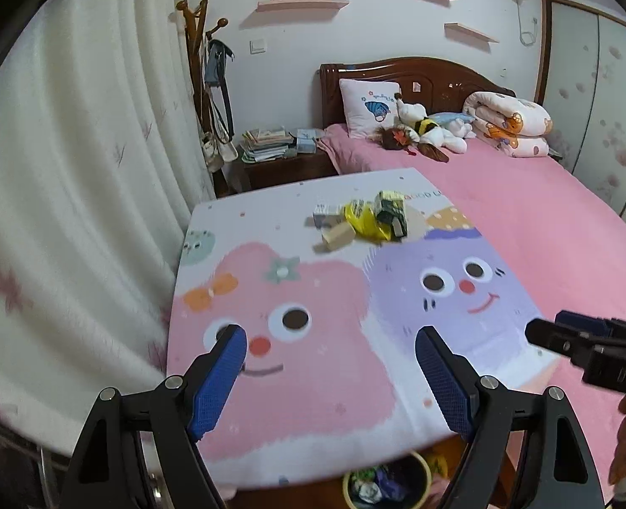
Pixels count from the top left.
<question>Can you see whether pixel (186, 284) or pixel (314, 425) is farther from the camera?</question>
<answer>pixel (186, 284)</answer>
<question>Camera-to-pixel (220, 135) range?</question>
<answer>roughly 114.1 cm</answer>
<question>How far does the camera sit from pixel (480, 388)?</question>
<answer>roughly 6.3 cm</answer>
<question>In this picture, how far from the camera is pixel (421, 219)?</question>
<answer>roughly 56.4 cm</answer>
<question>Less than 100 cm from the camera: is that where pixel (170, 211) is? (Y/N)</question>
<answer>Y</answer>
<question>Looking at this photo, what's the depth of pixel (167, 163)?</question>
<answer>roughly 62.5 cm</answer>
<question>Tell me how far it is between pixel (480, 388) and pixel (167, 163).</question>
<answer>roughly 79.5 cm</answer>
